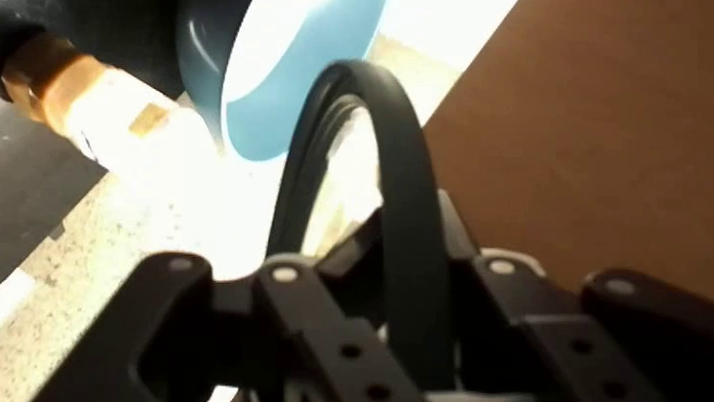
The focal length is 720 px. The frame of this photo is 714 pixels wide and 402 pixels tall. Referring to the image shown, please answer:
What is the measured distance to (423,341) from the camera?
0.336 ft

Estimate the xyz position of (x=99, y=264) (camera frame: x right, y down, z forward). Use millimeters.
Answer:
(-281, 70, 756)

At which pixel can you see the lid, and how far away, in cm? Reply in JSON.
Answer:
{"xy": [416, 279], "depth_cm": 12.9}

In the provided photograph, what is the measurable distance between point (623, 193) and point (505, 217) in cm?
7.3

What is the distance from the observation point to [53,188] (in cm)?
66.0

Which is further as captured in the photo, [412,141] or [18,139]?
[18,139]

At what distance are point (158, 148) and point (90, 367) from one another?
417mm

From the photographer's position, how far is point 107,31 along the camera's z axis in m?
0.61

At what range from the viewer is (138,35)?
25.78 inches

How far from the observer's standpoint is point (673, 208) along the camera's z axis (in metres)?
0.45

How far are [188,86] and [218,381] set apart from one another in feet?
2.00

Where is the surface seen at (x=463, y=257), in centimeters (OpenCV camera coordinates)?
(2.0, 1.1, 14.3)

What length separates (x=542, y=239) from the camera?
0.44m

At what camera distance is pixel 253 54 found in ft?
2.46

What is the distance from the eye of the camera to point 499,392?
0.415 ft

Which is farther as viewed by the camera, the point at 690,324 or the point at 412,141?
the point at 412,141

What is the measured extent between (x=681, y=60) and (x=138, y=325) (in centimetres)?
47.8

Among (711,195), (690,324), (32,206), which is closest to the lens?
(690,324)
